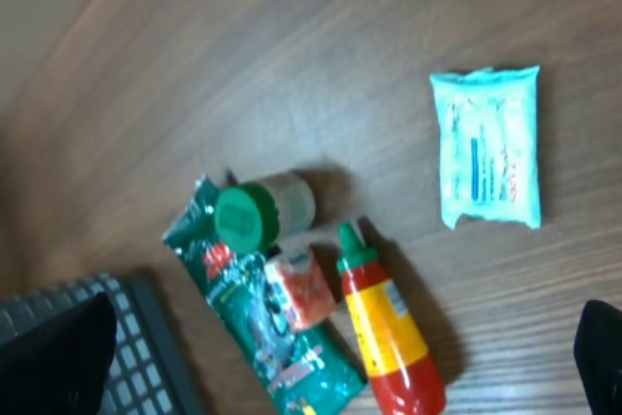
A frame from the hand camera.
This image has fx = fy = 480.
- Would the gripper have to move left or right to meet the packet at <486, 99>?
- right
- What's the straight-line gap from fingertip to the ribbed green nozzle at <358, 254>?
- 34.6 centimeters
- Tell me how much farther the gripper must advance to line up with the packet at <486, 99>.
- 27.2 centimeters
